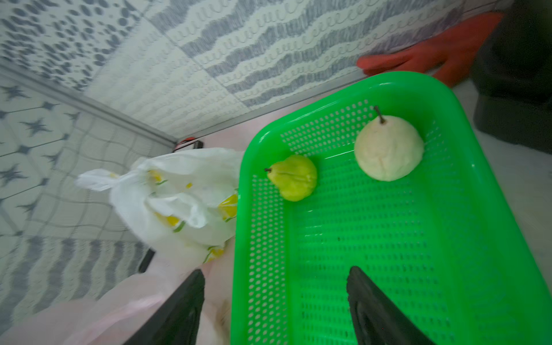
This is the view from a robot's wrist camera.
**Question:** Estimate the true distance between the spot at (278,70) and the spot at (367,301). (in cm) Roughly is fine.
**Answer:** 39 cm

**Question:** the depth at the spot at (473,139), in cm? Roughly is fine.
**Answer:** 16 cm

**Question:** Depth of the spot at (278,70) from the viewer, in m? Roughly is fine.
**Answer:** 0.39 m

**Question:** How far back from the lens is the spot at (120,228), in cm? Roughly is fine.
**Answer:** 58 cm

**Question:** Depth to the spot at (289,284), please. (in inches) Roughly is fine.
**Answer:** 12 in

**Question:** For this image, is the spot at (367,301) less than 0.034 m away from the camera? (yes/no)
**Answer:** no

